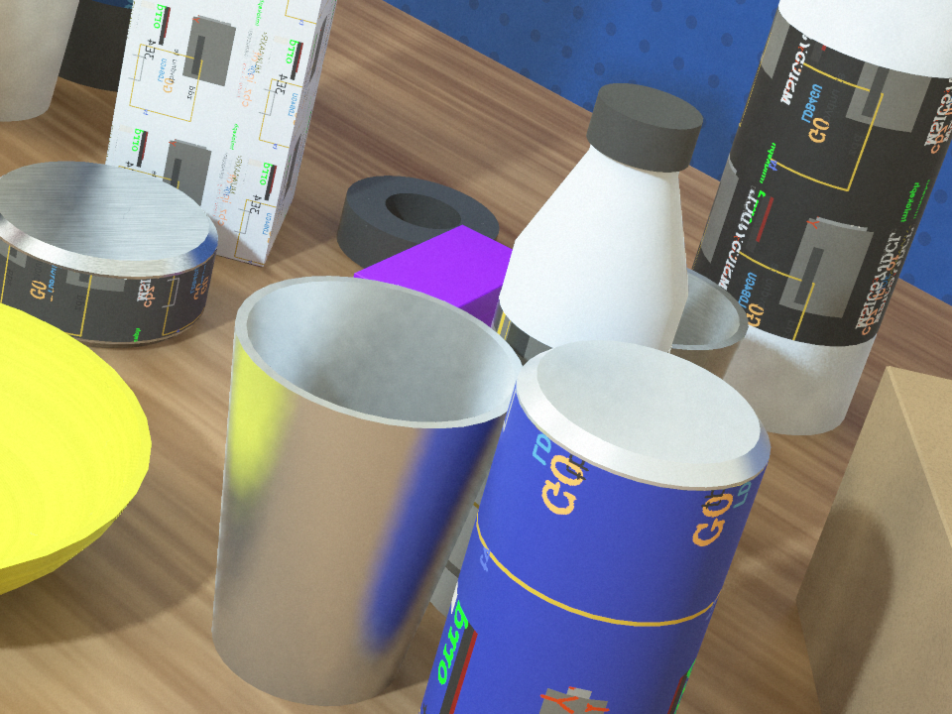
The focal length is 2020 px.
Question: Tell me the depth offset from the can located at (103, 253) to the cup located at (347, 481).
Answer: -17.5 centimetres

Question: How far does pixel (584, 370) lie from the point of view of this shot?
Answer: 50.9 centimetres

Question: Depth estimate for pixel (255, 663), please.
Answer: 55.8 centimetres

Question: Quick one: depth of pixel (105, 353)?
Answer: 70.2 centimetres

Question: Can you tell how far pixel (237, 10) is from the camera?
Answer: 74.2 centimetres

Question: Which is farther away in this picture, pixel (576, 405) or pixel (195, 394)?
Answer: pixel (195, 394)

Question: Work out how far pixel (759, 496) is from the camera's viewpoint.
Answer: 72.7 centimetres

